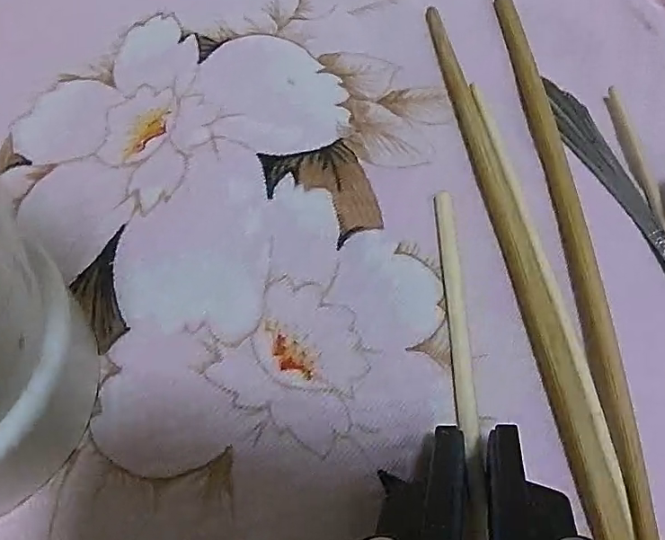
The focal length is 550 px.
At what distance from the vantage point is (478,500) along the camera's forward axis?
112 millimetres

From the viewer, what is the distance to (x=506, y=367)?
0.430 feet

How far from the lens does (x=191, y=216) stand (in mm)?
133

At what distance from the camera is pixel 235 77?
0.518ft

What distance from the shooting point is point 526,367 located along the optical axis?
132 mm

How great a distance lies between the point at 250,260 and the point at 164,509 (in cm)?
5.9

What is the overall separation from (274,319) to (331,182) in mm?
43

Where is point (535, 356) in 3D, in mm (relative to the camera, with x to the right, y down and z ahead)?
(52, 22, 134)

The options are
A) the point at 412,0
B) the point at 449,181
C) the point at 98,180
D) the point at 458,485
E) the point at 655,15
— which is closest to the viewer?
the point at 458,485

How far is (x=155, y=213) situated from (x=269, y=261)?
3.2 centimetres

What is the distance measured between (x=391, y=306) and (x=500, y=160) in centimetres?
6.4

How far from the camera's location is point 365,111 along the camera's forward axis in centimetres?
16.3

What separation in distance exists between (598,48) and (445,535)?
211 mm

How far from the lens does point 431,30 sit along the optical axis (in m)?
0.19

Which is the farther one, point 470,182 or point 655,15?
point 655,15

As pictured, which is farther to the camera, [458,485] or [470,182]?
[470,182]

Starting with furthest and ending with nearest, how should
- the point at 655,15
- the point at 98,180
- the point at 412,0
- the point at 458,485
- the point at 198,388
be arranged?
the point at 655,15, the point at 412,0, the point at 98,180, the point at 198,388, the point at 458,485

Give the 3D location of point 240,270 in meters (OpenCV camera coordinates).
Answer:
(-0.022, 0.000, 0.128)

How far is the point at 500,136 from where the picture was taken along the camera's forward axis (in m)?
0.17

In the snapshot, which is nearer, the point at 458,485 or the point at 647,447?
the point at 458,485

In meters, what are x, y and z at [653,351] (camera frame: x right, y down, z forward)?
(0.091, 0.023, 0.137)

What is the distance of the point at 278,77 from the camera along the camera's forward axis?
161mm

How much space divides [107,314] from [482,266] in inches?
3.80
